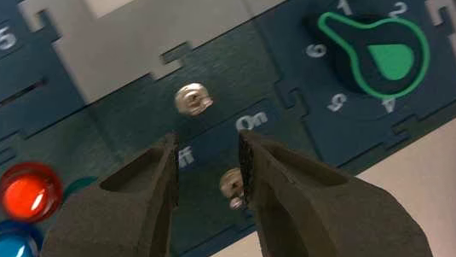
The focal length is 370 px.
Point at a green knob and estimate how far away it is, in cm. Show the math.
Pixel: (383, 45)
Edge pixels: (368, 94), (375, 21)
Apparent size = √((375 - 368)² + (94 - 21)²) = 73 px
Real size ≈ 3.7 cm
Depth = focal length × real size / apparent size = 370 × 3.7 / 73 = 18.8 cm
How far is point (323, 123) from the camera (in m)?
0.21
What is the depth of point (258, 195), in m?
0.12
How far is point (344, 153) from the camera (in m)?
0.21
